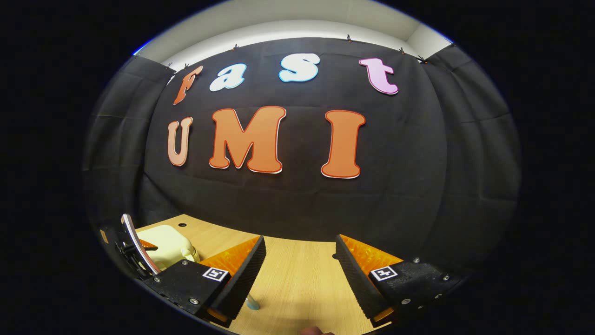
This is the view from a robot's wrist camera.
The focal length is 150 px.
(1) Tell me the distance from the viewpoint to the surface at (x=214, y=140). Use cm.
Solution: 60.2 cm
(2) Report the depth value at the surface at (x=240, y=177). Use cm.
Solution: 61.7 cm
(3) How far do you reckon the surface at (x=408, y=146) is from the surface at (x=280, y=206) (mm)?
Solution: 655 mm
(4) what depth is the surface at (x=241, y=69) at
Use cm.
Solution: 57.4 cm
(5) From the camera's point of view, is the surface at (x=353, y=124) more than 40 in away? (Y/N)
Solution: N
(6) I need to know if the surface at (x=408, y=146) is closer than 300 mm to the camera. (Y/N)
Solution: N
